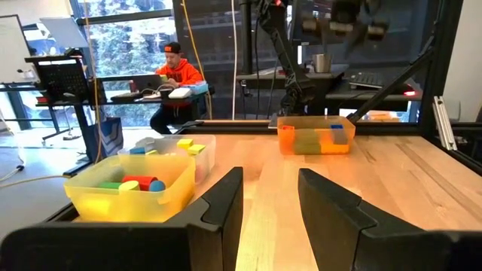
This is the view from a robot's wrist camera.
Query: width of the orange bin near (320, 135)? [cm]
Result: 17.9 cm.
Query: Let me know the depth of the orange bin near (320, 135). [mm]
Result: 586 mm.
